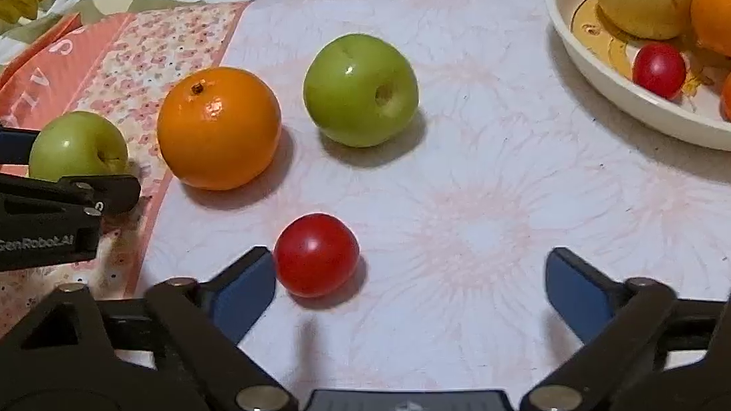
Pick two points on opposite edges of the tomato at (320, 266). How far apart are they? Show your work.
True size: about 3.2 cm
Opposite edges: (302, 216), (331, 296)
Apparent size = sqrt((331 - 302)^2 + (296 - 216)^2) = 85 px
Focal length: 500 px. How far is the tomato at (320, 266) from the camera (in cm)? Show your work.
Distance from the camera = focal length * true size / apparent size = 500 * 3.2 / 85 = 18.8 cm
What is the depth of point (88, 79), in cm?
31.0
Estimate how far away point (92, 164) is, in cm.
20.1
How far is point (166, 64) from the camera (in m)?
0.310
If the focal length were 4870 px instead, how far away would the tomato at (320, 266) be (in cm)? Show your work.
Distance from the camera = focal length * true size / apparent size = 4870 * 3.2 / 85 = 183.3 cm
